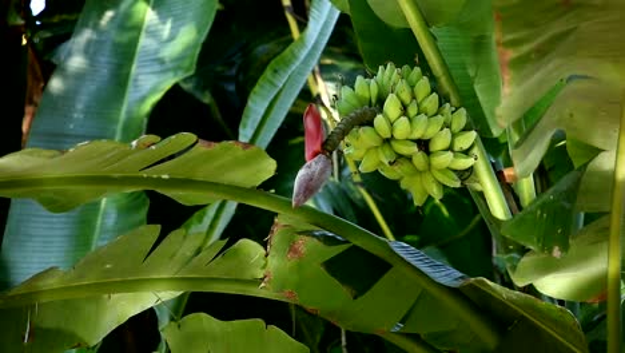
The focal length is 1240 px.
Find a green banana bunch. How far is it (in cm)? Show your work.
Location: (406, 131)
Opposite edges: (343, 86), (462, 182)
Size in the image = sqrt((462 - 343)^2 + (182 - 86)^2) = 153 px
Physical size ≈ 32.0 cm
Distance = focal length * physical size / size in the image = 1240 * 32.0 / 153 = 259.3 cm
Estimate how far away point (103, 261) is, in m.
2.816
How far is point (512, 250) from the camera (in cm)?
278.2
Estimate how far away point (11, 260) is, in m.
3.305
